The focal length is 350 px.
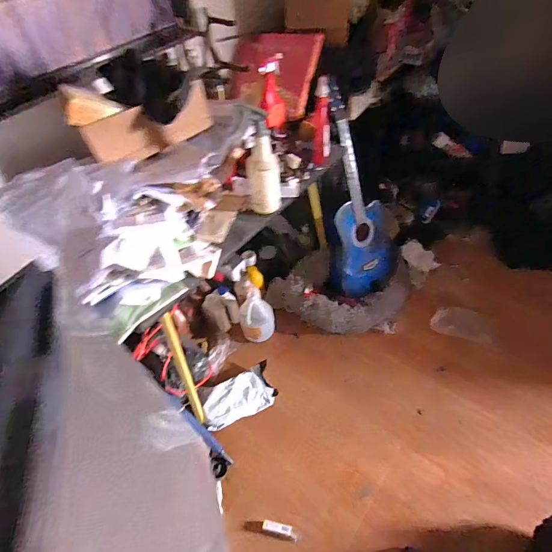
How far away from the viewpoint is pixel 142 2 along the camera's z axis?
1.107 m

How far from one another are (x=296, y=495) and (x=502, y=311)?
4.045 feet

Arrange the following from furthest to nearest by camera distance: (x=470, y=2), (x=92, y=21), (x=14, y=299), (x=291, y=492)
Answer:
(x=470, y=2) → (x=291, y=492) → (x=92, y=21) → (x=14, y=299)

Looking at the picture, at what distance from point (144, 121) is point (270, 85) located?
1.494ft

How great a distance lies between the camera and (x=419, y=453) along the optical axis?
1332 millimetres

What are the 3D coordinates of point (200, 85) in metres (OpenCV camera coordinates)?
(-0.201, -0.506, 0.927)

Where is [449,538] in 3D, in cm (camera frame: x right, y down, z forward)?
(55.6, 84.2, 111.9)

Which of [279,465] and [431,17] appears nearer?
[279,465]

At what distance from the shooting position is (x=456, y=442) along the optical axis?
1308 millimetres

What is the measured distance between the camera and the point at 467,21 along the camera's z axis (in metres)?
1.451

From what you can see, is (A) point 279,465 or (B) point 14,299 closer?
(B) point 14,299

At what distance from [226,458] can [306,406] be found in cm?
36.3

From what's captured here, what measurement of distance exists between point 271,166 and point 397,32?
887mm

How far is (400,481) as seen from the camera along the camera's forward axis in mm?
1318

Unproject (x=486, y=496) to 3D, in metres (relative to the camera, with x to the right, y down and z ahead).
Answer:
(0.722, 0.755, 1.196)

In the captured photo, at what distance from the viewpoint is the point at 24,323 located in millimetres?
478

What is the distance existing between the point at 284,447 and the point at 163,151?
1.123 metres

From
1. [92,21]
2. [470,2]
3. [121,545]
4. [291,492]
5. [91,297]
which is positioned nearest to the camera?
[91,297]

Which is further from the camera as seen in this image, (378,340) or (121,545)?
(378,340)

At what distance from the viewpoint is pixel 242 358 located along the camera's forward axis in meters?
1.519

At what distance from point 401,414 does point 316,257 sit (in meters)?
0.750

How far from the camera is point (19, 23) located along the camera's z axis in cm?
91.9

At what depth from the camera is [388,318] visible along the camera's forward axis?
158.4cm
